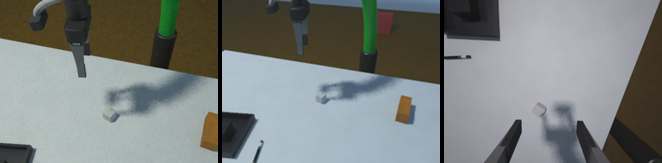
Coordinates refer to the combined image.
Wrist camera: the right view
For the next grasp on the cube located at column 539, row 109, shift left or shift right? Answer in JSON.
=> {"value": "left"}
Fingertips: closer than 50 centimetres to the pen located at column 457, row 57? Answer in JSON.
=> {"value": true}
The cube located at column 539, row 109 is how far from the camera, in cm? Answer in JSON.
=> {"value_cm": 29.8}
